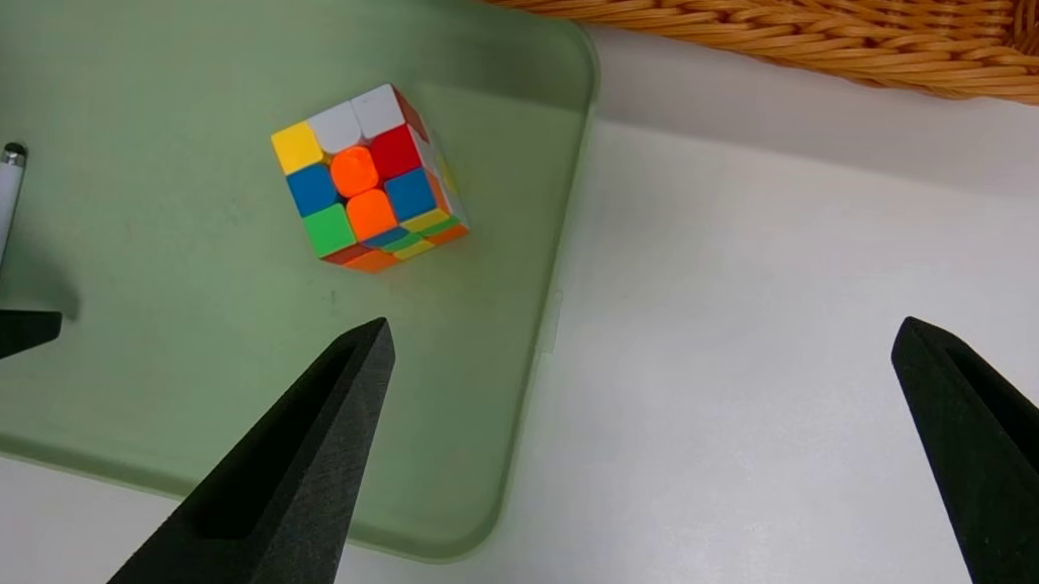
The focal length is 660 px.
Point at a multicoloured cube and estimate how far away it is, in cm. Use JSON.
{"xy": [370, 183], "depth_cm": 26.4}
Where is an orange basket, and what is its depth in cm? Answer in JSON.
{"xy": [1004, 59], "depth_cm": 22.0}
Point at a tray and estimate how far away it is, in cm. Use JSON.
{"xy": [146, 89], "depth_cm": 32.7}
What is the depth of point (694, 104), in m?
0.314
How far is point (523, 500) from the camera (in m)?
0.324
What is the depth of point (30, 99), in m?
0.330
